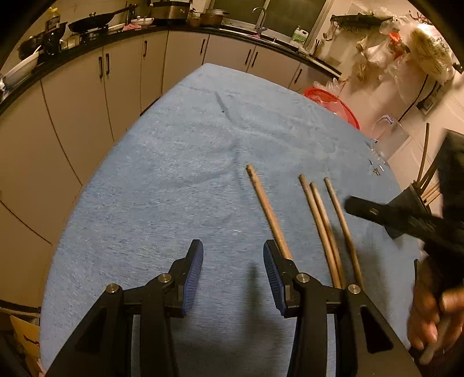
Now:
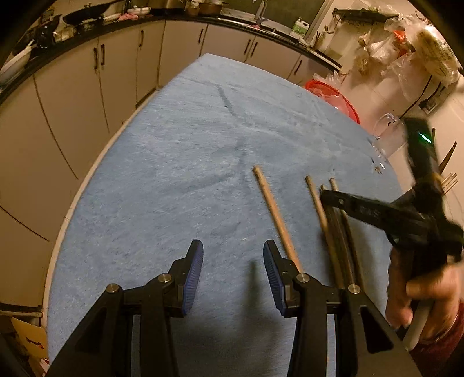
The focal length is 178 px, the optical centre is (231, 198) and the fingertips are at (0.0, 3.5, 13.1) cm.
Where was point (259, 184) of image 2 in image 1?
[251, 181]
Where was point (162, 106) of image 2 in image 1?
[162, 111]
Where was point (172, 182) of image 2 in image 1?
[168, 177]
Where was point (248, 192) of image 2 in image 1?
[241, 188]
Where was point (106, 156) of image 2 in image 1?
[108, 155]
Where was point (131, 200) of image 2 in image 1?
[129, 192]
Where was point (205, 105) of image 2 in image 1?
[202, 110]
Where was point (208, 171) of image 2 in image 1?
[203, 169]
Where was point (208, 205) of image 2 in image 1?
[202, 198]
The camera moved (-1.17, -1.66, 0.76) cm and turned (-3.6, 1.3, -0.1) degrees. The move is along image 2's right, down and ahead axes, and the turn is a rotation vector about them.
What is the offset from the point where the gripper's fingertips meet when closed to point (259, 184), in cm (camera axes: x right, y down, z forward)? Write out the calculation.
Match in image 1: (251, 181)
Lens distortion: small
Corrected for the turn = (251, 181) rotated by (3.6, -1.3, 0.1) degrees = (247, 170)
Shift in y = 170 - 184 = -14 px
Pixels from centre = 170 - 198 = -28 px
Depth = (focal length * move down - pixels from centre * move ahead) / shift = (178 * (-1.66) - (-28) * 0.76) / (-14) = (-295.48 - (-21.28)) / (-14) = -274.2 / (-14) = 19.6 cm
Right of the camera = (x - centre x) * depth / focal length = (259 - 231) * 19.6 / 178 = 3.1 cm
Down from the camera = (y - centre y) * depth / focal length = (184 - 198) * 19.6 / 178 = -1.5 cm
Offset = (right, down, depth) - fingertips = (3.1, -1.5, 19.6) - (0.0, 3.5, 13.1) = (3.1, -5.0, 6.5) cm
Between the fingers? no
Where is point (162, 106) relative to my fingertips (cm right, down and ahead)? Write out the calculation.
Match in image 1: (162, 111)
Lens distortion: significant, but it mostly cancels in the depth
Corrected for the turn = (162, 111) rotated by (3.6, -1.3, 0.1) degrees = (155, 96)
Shift in y = 96 - 106 = -10 px
Pixels from centre = 96 - 198 = -102 px
Depth = (focal length * move down - pixels from centre * move ahead) / shift = (178 * (-1.66) - (-102) * 0.76) / (-10) = (-295.48 - (-77.52)) / (-10) = -217.96 / (-10) = 21.8 cm
Right of the camera: about -10.0 cm
Down from the camera: about -13.3 cm
Offset = (right, down, depth) - fingertips = (-10.0, -13.3, 21.8) - (0.0, 3.5, 13.1) = (-10.0, -16.8, 8.7) cm
Between the fingers? no
